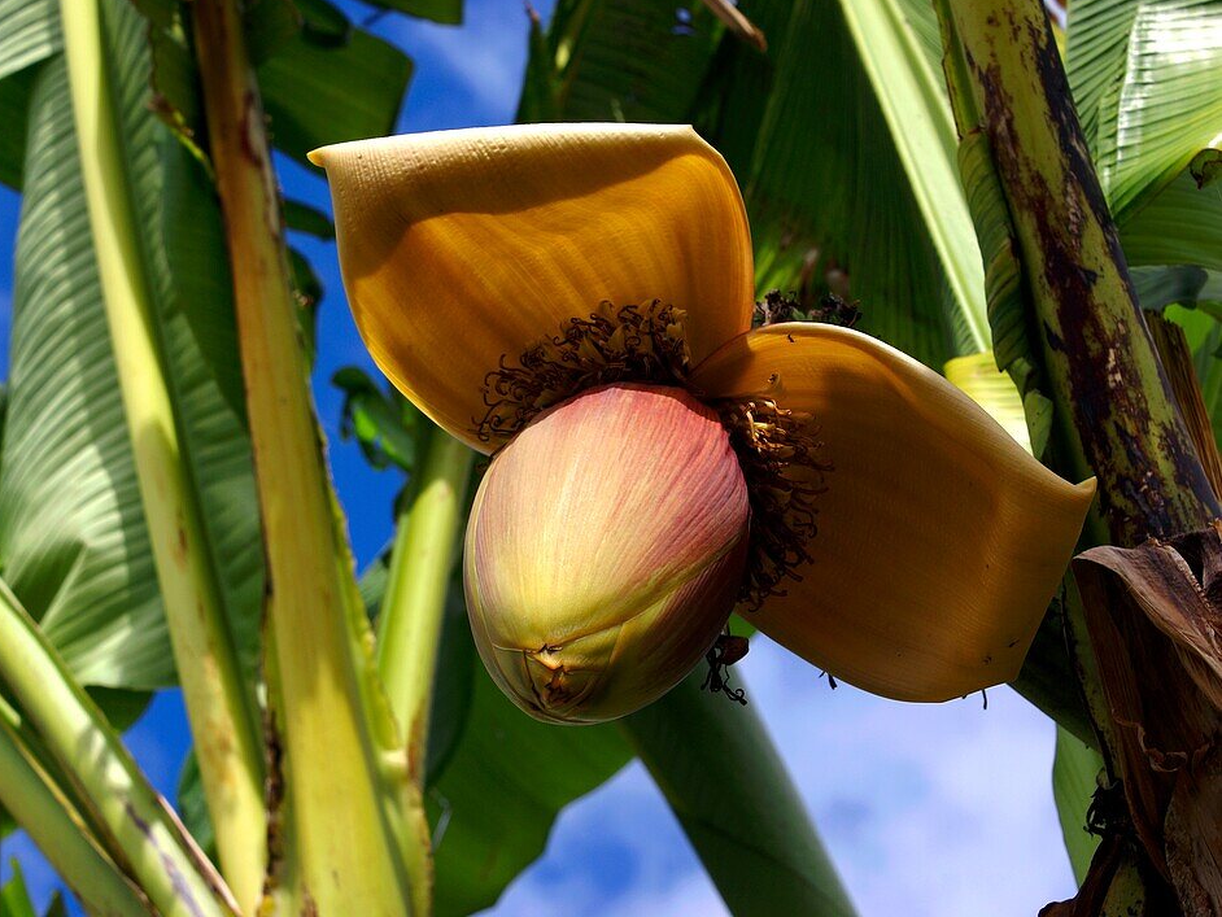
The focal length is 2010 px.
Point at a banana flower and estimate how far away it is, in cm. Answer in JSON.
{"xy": [677, 432], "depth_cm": 61.4}
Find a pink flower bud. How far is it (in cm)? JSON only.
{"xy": [605, 551], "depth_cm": 57.6}
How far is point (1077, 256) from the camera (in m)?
0.612
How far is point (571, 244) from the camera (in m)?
0.643
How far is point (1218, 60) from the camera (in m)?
0.773
